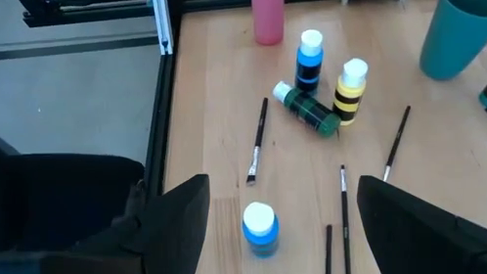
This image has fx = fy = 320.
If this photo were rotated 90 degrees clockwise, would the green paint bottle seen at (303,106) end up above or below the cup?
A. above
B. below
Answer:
A
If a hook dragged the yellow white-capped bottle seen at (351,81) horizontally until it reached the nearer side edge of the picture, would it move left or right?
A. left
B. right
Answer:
B
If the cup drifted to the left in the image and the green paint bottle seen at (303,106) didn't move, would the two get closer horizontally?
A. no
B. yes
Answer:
B
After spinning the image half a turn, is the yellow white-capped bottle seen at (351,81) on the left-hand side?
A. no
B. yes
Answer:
B
